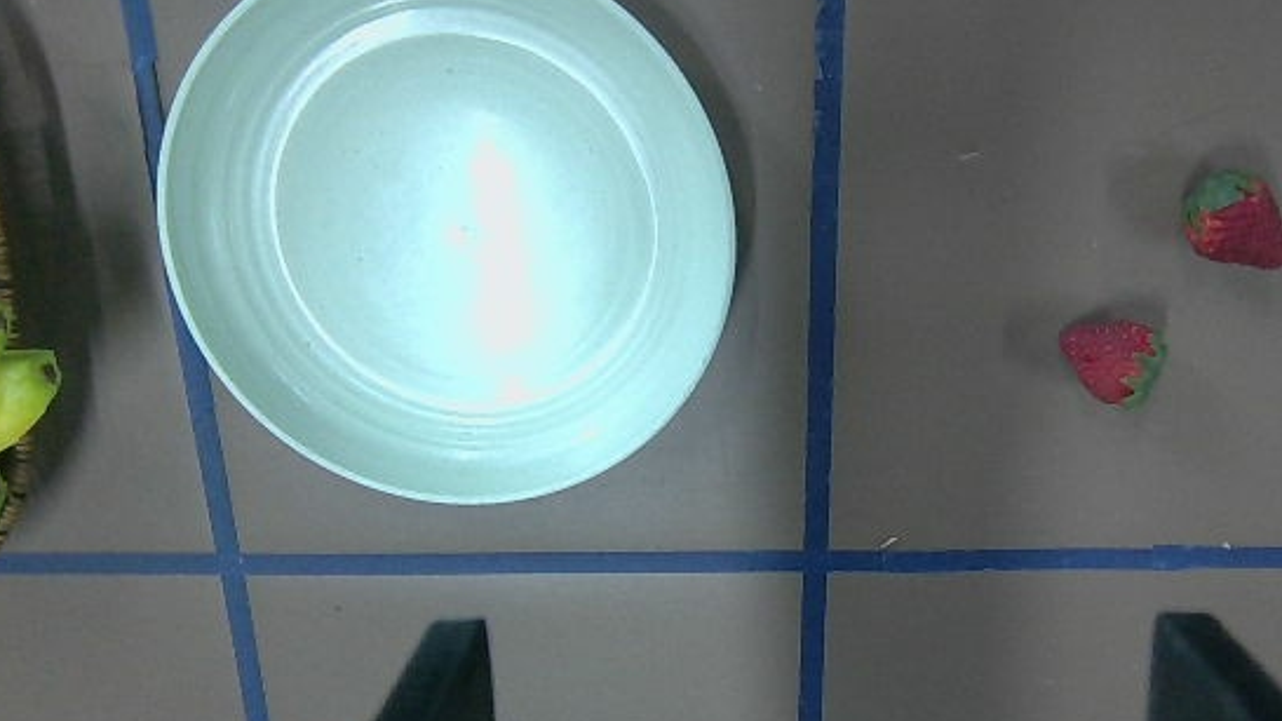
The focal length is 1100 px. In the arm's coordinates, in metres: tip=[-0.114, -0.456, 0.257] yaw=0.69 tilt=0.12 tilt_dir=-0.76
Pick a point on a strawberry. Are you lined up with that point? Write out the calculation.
Strawberry: at (1114, 358)
Where the gripper would land: (775, 255)
Error right in the image ≈ 0.121 m
Error up in the image ≈ -0.035 m
Image right, in the arm's axes = (cos(yaw), sin(yaw)) = (cos(0.69), sin(0.69)) = (0.771, 0.637)
Image up, in the arm's axes = (-sin(yaw), cos(yaw)) = (-0.637, 0.771)
Move = error right × image right + error up × image up = 0.121 × (0.771, 0.637) + (-0.035) × (-0.637, 0.771) = (0.116, 0.050) m
New position = tip + move = (-0.114, -0.456) + (0.116, 0.050) = (0.002, -0.406) m
Length of the move = √(0.116² + 0.050²) = 0.126 m
Lined up (within 0.02 m)? 0.126 ≥ 0.02, so no
